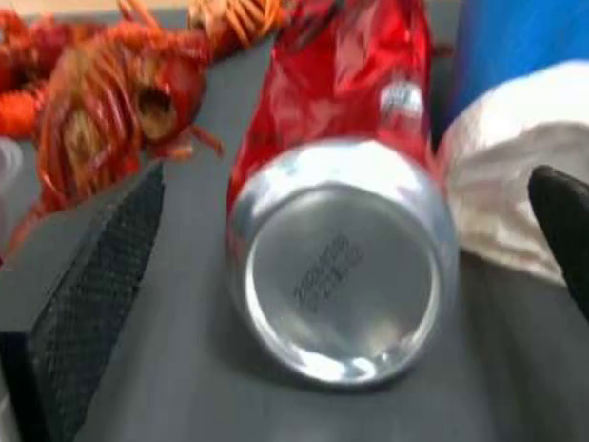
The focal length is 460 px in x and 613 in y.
Query: Would you say the lid seen at column 342, row 241 is wider than 4 cm? Write 1 for yes and 0 for no.
Result: 1
